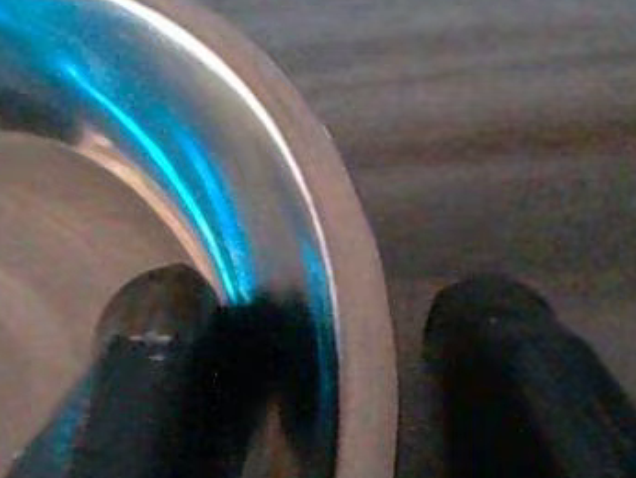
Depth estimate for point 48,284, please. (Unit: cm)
12.4
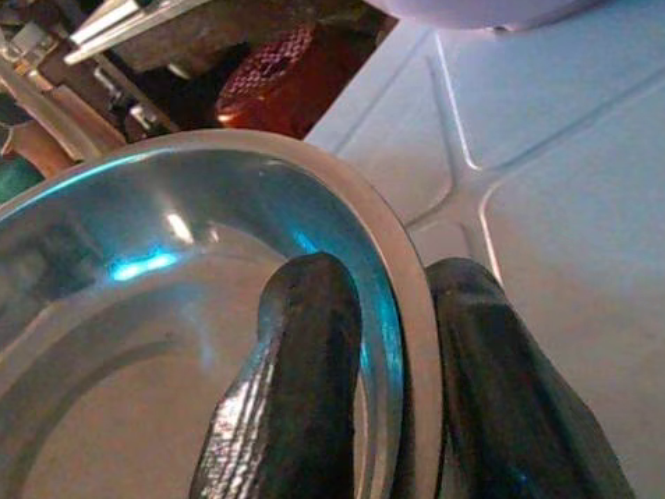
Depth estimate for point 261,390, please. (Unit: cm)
6.5
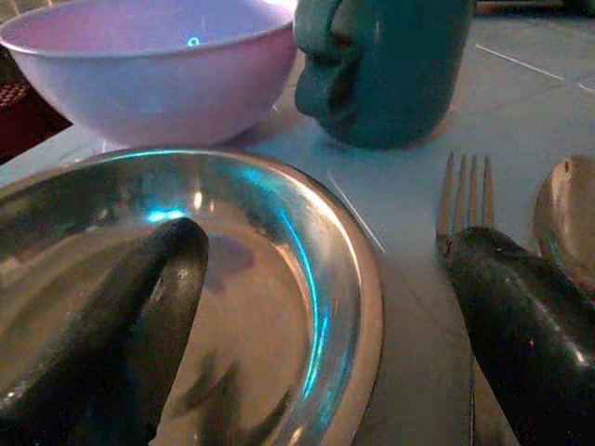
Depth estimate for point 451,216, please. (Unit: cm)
15.3
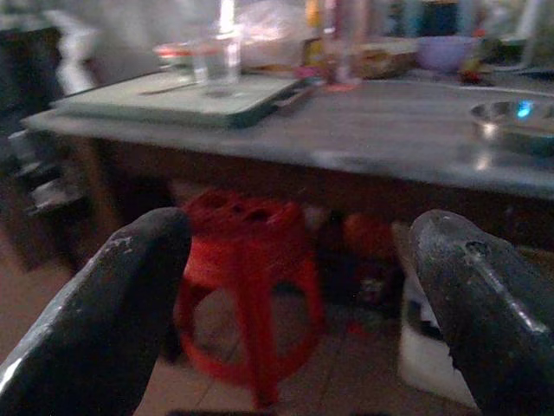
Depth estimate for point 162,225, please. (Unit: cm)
8.3
